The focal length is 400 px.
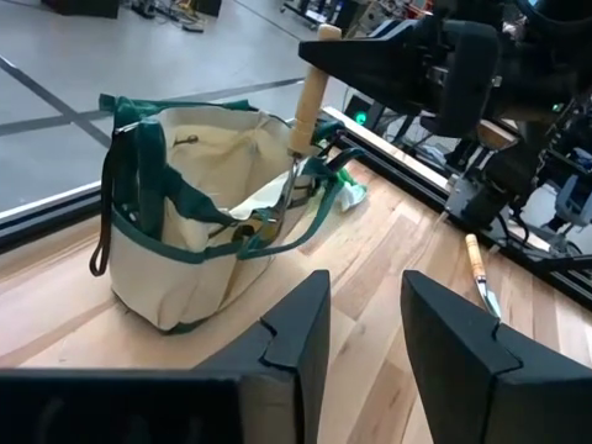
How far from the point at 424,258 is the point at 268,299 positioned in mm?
292

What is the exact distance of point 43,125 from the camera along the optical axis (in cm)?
192.8

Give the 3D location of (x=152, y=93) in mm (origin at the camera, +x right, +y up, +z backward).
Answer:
(-891, 805, -2577)

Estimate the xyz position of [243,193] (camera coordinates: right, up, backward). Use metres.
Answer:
(-0.060, 0.033, -0.471)

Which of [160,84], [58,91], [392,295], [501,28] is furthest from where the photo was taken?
[160,84]

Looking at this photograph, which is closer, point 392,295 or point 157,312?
point 157,312

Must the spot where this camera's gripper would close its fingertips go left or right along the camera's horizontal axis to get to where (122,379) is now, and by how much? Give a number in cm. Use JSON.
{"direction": "left", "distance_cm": 3.5}

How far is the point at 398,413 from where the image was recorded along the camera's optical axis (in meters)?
0.372

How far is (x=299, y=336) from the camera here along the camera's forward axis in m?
0.068

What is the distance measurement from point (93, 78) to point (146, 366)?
2539 millimetres

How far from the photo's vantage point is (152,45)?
3.194 metres

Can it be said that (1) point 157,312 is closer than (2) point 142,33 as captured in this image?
Yes

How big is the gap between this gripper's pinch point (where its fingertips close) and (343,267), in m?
0.411

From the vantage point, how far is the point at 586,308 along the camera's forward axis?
67.9 centimetres

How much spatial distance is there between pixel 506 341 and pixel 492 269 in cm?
67.3

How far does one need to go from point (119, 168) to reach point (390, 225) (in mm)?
461

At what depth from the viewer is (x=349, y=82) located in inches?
11.08

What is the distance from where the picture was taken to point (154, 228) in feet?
0.935

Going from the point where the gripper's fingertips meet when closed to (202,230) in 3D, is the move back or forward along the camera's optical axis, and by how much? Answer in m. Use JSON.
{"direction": "forward", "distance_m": 0.173}

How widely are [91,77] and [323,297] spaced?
2770mm

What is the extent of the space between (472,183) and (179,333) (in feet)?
2.284

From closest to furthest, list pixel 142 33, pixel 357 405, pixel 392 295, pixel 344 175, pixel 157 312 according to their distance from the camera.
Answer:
pixel 157 312
pixel 357 405
pixel 392 295
pixel 344 175
pixel 142 33

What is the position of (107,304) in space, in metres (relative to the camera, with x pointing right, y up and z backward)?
(-0.161, -0.071, -0.357)

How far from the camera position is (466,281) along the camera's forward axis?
596 mm

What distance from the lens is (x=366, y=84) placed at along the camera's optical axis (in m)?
0.279

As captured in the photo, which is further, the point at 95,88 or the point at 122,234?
the point at 95,88

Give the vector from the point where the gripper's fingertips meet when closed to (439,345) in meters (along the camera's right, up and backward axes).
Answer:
(0.008, -0.004, 0.033)
